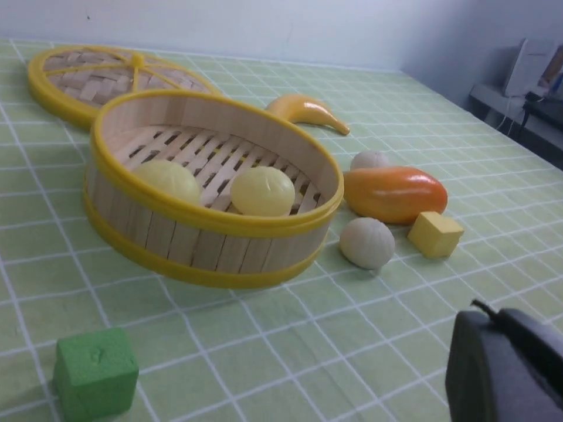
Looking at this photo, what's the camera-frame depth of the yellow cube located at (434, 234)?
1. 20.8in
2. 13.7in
1
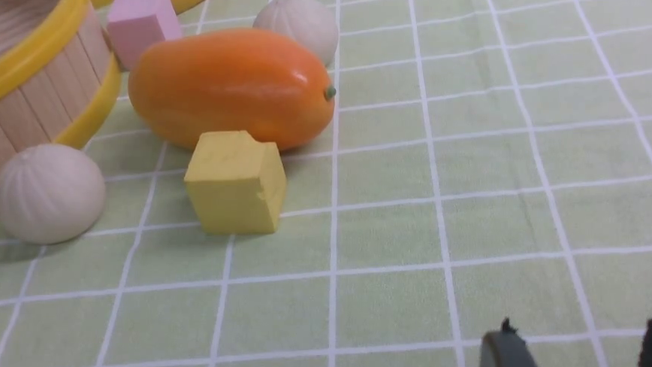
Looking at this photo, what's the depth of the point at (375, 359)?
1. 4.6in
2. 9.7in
2
